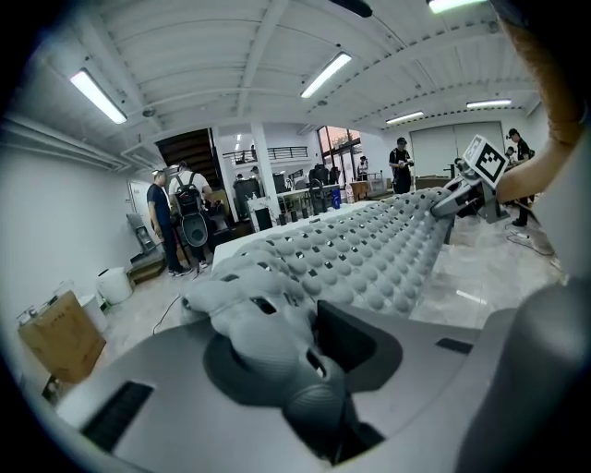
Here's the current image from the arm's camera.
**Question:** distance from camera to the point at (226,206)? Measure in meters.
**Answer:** 2.747m

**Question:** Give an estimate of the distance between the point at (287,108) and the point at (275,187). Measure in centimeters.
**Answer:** 185.0cm

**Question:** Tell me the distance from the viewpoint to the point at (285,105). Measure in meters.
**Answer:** 2.388m

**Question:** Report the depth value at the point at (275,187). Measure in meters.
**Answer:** 3.086m

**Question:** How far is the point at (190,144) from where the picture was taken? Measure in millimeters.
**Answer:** 2394mm

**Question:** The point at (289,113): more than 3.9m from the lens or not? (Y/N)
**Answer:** N

